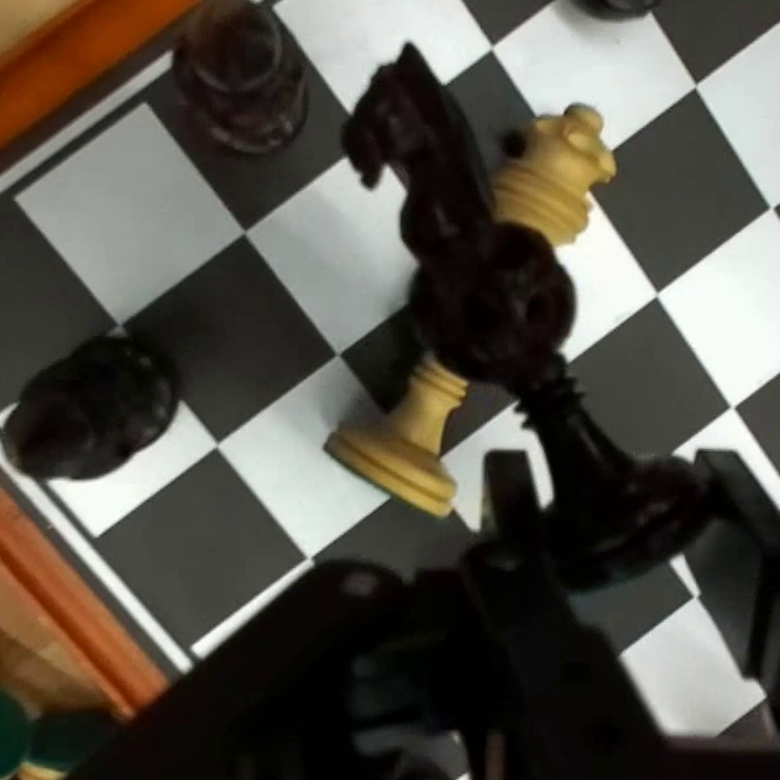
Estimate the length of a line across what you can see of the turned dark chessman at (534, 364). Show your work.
True size ≈ 8.8 cm
Edge pixels: (370, 84), (653, 566)
Size in the image = √((653 - 370)² + (566 - 84)²) = 559 px
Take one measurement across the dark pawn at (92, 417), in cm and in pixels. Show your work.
True size ≈ 2.6 cm
Edge pixels: (56, 362), (123, 463)
Size in the image = √((123 - 56)² + (463 - 362)²) = 121 px
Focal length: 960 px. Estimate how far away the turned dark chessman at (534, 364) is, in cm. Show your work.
Distance = focal length × true size / size in the image = 960 × 8.8 / 559 = 15.1 cm
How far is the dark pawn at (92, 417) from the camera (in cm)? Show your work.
Distance = focal length × true size / size in the image = 960 × 2.6 / 121 = 20.6 cm
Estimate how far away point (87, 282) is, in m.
0.240
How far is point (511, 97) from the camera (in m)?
0.249
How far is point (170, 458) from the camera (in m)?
0.249
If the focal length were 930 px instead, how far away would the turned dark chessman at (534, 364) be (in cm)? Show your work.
Distance = focal length × true size / size in the image = 930 × 8.8 / 559 = 14.6 cm
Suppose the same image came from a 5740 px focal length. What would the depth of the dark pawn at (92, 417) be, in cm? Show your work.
Distance = focal length × true size / size in the image = 5740 × 2.6 / 121 = 123.3 cm
